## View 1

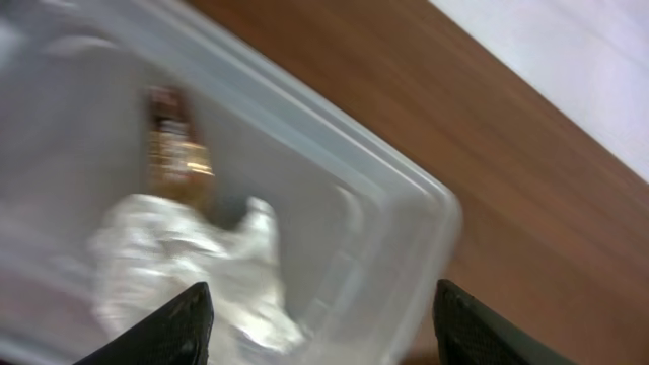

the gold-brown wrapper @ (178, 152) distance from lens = 247 mm.
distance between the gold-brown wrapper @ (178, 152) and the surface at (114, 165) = 54 mm.
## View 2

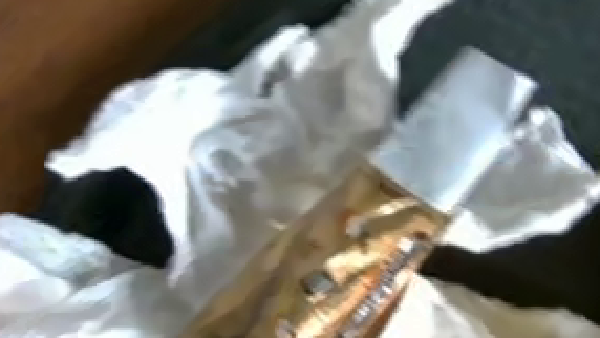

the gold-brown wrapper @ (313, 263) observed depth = 117 mm.
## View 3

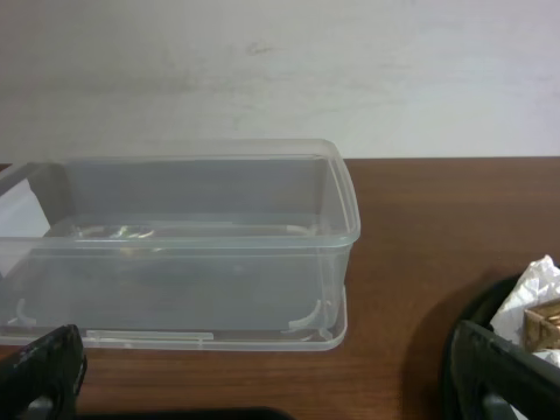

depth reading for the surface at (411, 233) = 437 mm.
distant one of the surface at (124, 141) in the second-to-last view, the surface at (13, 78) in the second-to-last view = The surface at (13, 78) in the second-to-last view.
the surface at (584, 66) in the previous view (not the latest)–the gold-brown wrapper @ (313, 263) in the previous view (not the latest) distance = 87 mm.
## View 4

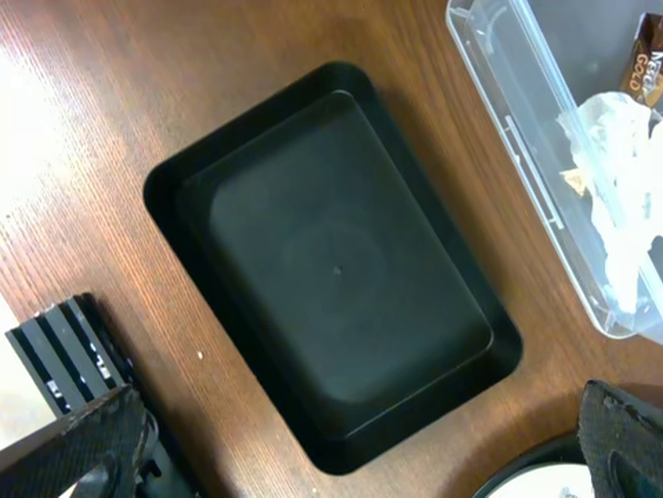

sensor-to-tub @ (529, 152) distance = 358 mm.
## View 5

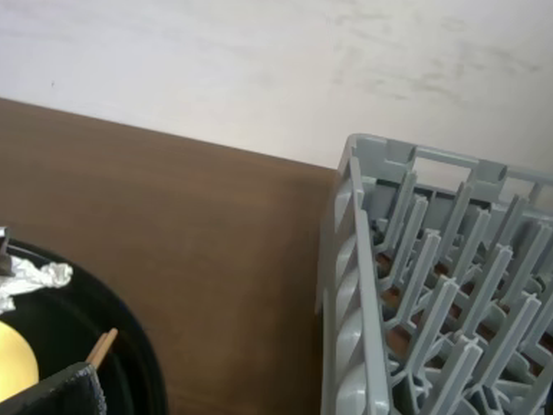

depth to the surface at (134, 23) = 571 mm.
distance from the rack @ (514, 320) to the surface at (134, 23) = 519 mm.
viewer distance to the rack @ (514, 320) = 271 mm.
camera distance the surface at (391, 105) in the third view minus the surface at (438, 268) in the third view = 194 mm.
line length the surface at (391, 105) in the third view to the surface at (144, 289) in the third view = 452 mm.
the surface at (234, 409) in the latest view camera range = 281 mm.
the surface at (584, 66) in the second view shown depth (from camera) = 159 mm.
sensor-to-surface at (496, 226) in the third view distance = 447 mm.
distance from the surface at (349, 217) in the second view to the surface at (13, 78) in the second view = 104 mm.
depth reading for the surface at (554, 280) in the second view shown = 163 mm.
